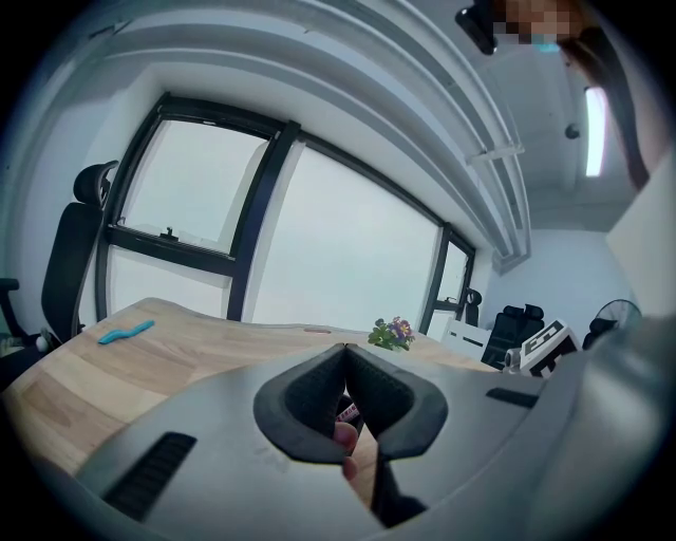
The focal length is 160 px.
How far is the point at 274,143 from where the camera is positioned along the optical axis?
0.709 m

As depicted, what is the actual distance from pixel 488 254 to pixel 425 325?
55.31 inches

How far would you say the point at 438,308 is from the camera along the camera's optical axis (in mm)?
1597

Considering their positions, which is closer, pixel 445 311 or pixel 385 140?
pixel 385 140

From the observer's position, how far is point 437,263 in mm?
1474

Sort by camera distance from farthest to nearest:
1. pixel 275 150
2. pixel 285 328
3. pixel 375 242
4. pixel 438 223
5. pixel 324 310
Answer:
pixel 438 223 → pixel 375 242 → pixel 324 310 → pixel 275 150 → pixel 285 328

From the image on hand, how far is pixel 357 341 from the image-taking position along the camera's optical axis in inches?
24.43

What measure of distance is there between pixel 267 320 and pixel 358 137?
1208 mm

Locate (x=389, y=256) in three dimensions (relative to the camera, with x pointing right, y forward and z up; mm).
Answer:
(382, 1238, 101)

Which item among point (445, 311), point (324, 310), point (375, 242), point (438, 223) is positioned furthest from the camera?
point (445, 311)

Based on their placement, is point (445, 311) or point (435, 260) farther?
point (445, 311)

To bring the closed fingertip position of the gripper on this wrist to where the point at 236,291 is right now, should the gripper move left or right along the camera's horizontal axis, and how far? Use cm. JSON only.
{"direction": "left", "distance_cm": 53.4}

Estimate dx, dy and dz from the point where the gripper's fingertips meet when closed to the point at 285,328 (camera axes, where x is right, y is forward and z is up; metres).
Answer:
(-0.224, 0.469, -0.178)

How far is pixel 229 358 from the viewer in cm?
30.7

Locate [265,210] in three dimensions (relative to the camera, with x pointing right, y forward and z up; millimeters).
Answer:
(-380, 730, 292)

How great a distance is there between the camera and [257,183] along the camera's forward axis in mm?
701

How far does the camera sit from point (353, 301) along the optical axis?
1136mm

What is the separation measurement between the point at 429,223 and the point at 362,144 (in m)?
1.017

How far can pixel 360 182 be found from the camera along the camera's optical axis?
105.2 cm

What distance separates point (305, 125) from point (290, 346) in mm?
1124

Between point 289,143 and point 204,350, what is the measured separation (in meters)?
1.001

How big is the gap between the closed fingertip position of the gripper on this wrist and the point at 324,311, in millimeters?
971

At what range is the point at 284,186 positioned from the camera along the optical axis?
0.837 metres

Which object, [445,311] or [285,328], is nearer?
[285,328]

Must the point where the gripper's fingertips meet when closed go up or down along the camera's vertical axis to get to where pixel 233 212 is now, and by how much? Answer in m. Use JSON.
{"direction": "up", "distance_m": 0.351}

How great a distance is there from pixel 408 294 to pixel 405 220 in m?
0.665

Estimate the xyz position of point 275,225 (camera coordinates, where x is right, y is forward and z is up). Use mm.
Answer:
(-376, 850, 246)
